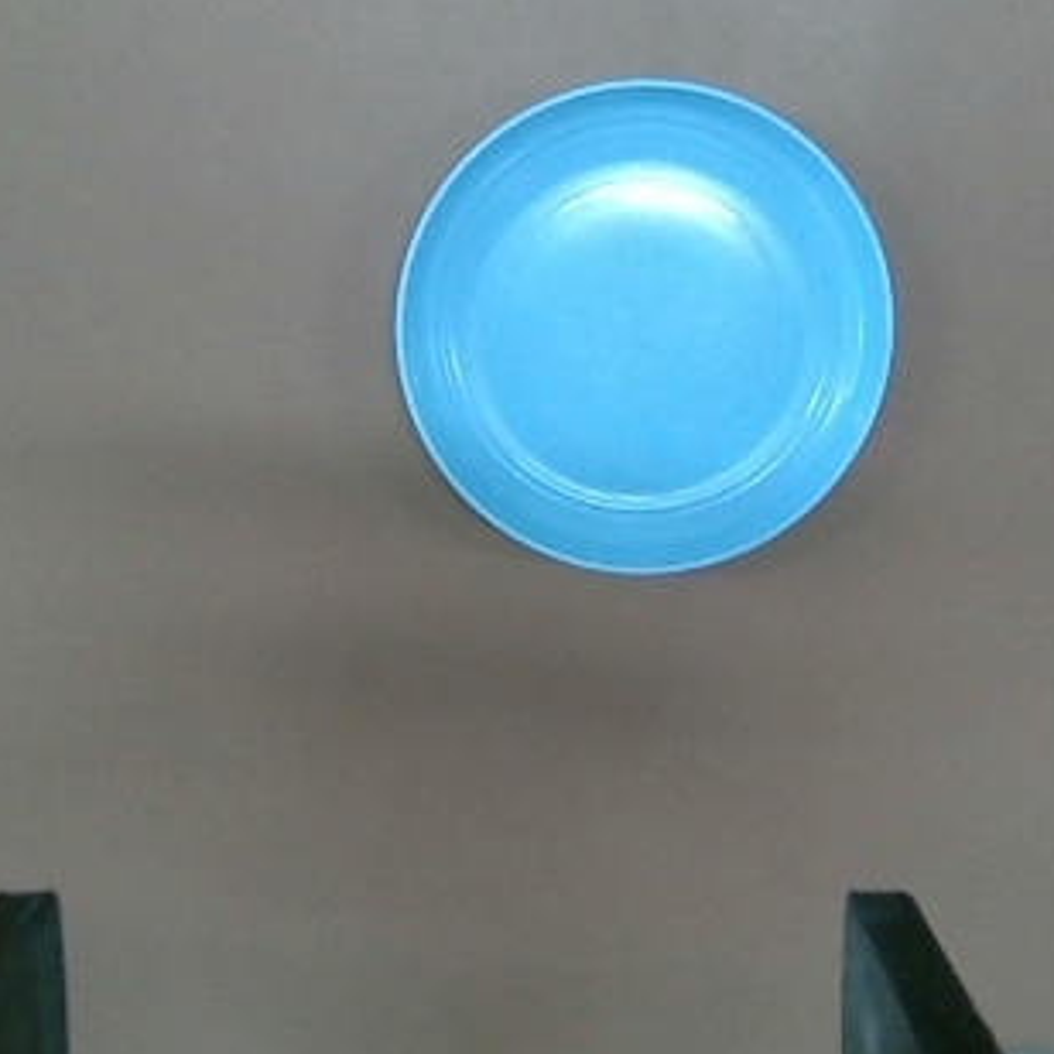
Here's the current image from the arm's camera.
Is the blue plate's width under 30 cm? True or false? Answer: True
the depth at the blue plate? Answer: Around 54.1 cm
